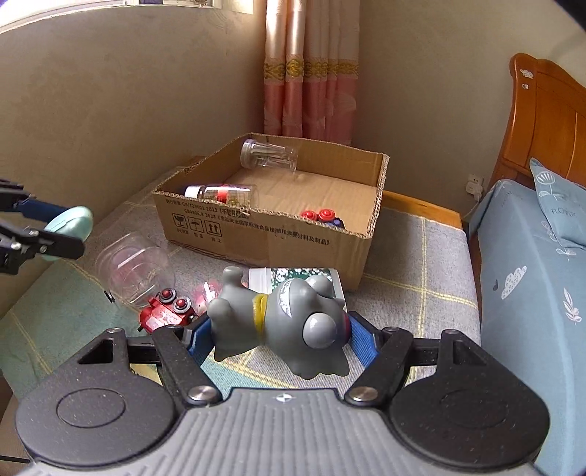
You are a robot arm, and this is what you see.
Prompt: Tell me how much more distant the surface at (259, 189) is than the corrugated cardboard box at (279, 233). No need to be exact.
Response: approximately 151 millimetres

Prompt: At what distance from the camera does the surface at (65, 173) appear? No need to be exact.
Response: approximately 305 millimetres

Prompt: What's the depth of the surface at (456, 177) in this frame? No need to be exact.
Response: approximately 1141 millimetres

